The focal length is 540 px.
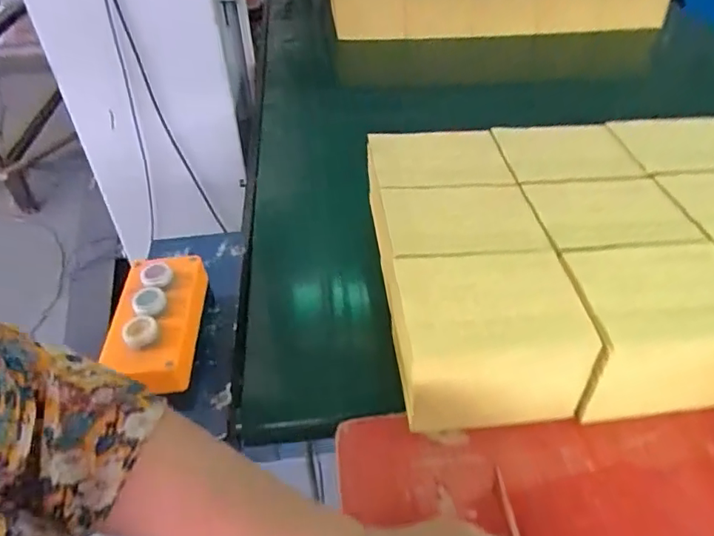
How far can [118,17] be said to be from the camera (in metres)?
0.830

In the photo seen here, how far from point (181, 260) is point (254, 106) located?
0.626 metres

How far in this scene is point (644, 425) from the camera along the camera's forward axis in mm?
518

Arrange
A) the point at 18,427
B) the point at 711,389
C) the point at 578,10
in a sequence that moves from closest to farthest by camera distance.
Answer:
the point at 18,427 < the point at 711,389 < the point at 578,10

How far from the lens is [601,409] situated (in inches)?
20.24

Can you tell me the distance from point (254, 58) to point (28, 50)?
3.181ft

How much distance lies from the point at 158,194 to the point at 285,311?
354mm

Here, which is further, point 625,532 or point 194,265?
point 194,265

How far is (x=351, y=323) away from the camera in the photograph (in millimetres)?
1052

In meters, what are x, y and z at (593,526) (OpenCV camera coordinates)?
(0.197, 0.215, 0.446)

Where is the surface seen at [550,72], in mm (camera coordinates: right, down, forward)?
(529, -533, 1469)

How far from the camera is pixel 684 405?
521mm

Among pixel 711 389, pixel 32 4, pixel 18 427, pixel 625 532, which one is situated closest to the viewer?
pixel 18 427

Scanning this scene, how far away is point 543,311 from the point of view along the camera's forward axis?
0.479 m

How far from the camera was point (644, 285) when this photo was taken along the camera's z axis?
50.5 centimetres

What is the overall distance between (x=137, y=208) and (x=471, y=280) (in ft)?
2.789

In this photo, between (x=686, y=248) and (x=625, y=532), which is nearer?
(x=625, y=532)

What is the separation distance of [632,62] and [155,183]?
1.282m

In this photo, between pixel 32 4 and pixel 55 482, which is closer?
pixel 55 482

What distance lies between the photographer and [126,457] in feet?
1.013

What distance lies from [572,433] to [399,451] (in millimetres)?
168

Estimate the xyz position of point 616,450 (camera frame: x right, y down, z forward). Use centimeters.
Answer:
(24.3, 17.0, 50.0)

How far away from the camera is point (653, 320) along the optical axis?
48.4 cm
